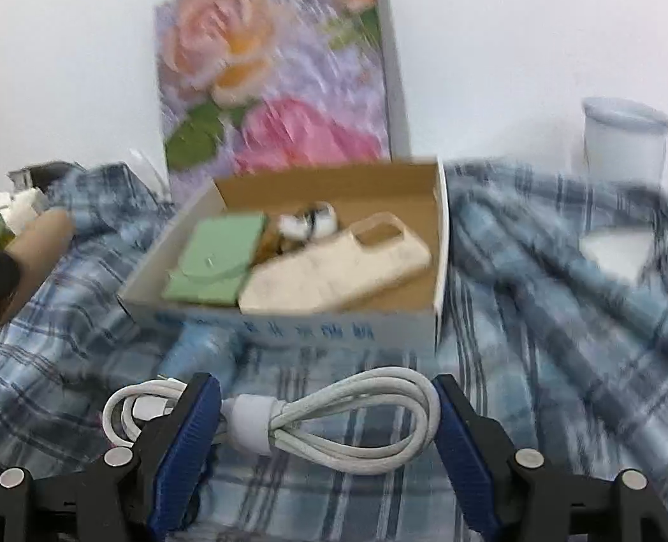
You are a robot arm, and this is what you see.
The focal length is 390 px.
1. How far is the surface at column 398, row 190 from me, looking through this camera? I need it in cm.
Somewhere near 36.2 centimeters.
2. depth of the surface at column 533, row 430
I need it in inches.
Estimated at 6.4 inches.
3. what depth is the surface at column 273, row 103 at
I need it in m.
Approximately 0.406 meters.
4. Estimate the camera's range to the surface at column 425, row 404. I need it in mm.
The depth is 105 millimeters.
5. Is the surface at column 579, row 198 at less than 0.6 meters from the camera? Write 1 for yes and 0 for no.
1
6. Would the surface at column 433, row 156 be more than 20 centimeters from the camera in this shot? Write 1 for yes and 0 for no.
1
